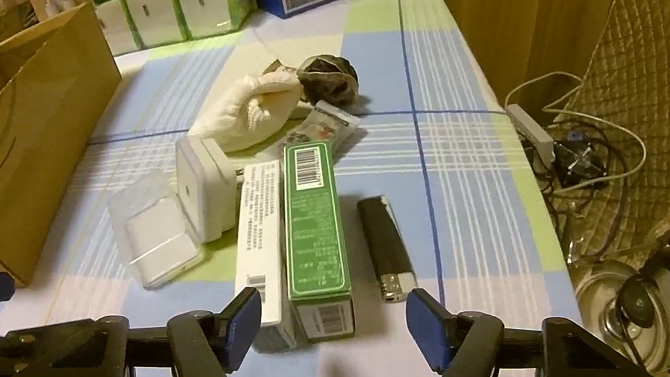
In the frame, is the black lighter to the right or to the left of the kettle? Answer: left
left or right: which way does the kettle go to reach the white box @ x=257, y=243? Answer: left
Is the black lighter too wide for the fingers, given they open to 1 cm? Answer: yes
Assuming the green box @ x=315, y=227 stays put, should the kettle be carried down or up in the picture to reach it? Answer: up
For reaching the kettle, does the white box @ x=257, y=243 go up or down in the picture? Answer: down
